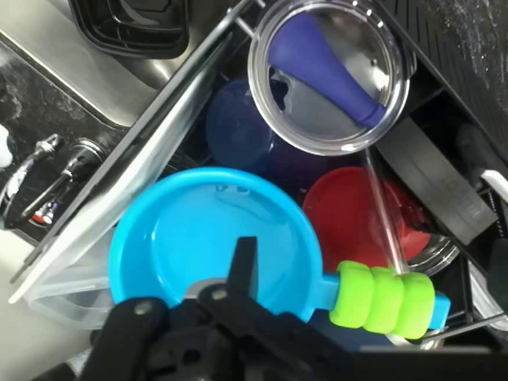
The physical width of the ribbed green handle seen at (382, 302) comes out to 37 mm.
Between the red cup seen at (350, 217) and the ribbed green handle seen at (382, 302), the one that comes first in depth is the ribbed green handle.
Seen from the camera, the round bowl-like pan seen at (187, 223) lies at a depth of 271 mm.
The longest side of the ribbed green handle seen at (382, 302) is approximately 53 mm.
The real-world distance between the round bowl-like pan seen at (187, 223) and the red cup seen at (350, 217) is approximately 112 mm.
